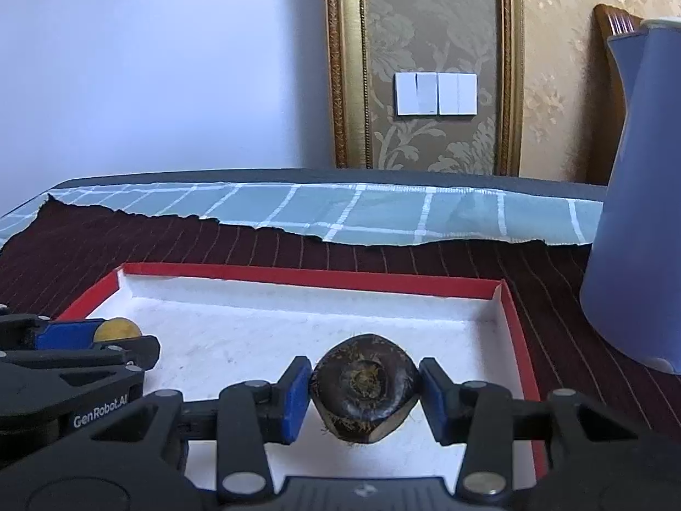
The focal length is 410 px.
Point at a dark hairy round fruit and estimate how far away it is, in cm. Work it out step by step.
Location: (364, 384)
Edges: (322, 417), (409, 357)
Span in the image = √((409 - 322)² + (417 - 357)²) = 106 px
Physical span ≈ 3.5 cm
Distance = focal length × physical span / span in the image = 410 × 3.5 / 106 = 13.5 cm
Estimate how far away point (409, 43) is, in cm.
73.7
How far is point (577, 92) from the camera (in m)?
0.844
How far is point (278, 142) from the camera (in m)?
0.908
